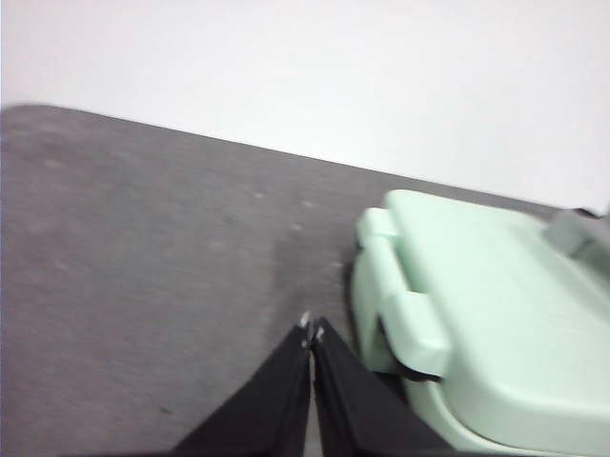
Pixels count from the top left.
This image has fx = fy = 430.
In this image, the depth of the flat griddle cover @ (x=496, y=315) is roughly 26.0 centimetres.
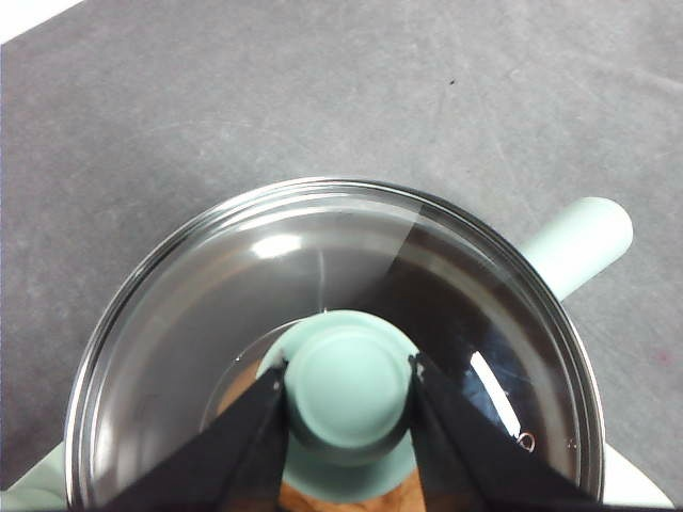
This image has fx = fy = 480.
In this image, the depth of the lid @ (x=332, y=353) is roughly 10.7 centimetres.
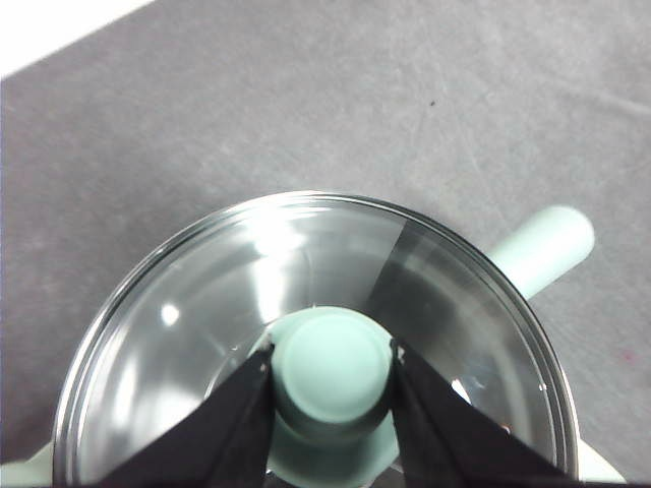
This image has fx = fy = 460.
In this image, the depth of the lid @ (x=255, y=295) is roughly 17.9 centimetres.
